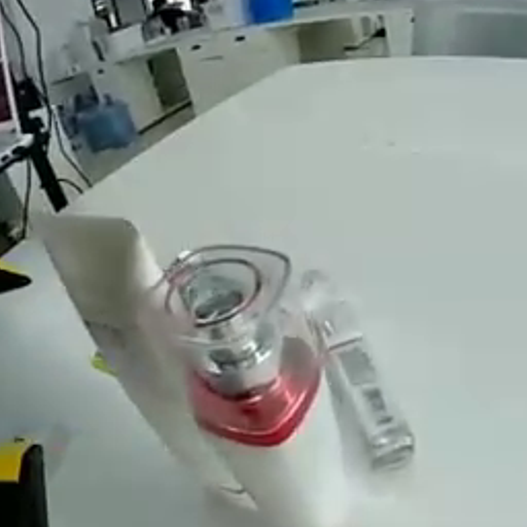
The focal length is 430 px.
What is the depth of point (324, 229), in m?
0.430
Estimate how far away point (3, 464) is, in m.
0.075
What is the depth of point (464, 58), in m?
0.913
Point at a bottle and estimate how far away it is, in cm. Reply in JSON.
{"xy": [225, 303], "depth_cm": 11.0}
